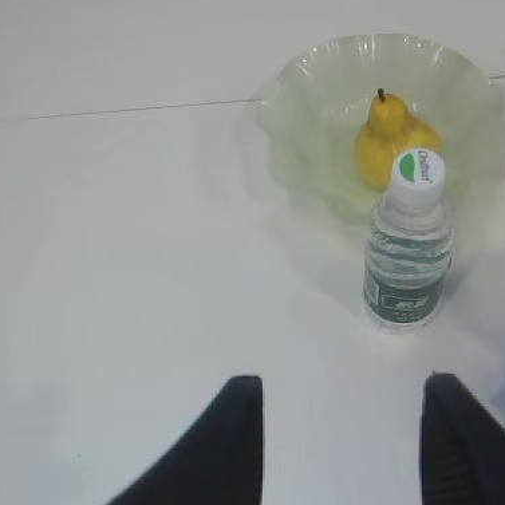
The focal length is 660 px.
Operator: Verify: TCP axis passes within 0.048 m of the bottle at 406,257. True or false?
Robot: false
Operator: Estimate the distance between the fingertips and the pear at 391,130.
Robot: Close to 43.4 cm.
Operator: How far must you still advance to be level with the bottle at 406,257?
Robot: That'd be 28.9 cm.
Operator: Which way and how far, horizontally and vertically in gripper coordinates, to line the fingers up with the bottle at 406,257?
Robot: You'd move 4.5 cm to the right and 8.3 cm down.
